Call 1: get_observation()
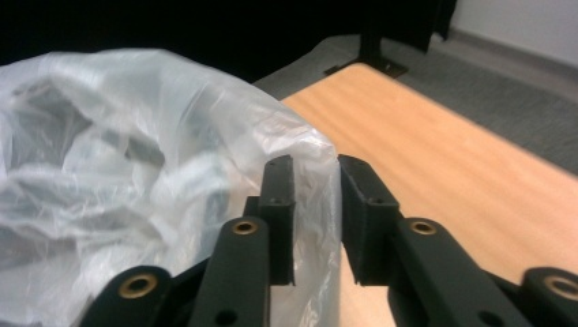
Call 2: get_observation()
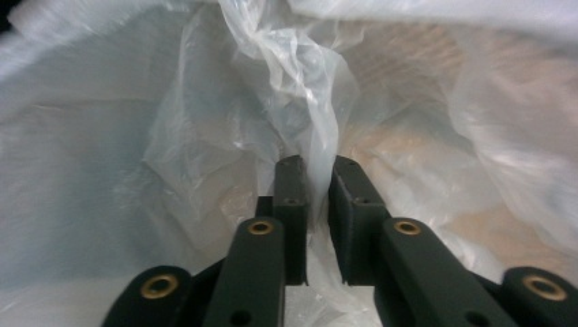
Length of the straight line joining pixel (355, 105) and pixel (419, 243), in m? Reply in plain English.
Close to 0.12 meters.

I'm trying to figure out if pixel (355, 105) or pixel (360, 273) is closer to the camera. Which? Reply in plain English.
Pixel (360, 273), I think.

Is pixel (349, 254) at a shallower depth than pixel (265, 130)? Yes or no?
yes

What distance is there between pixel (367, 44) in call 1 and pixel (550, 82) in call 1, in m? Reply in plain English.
Around 0.88 meters.

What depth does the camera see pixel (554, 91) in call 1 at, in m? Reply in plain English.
It's about 1.35 meters away.

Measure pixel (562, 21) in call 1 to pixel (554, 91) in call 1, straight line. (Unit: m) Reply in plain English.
Close to 0.30 meters.

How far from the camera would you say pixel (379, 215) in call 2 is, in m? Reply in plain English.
About 0.08 meters.

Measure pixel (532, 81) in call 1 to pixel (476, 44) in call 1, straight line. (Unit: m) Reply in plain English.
About 0.37 meters.

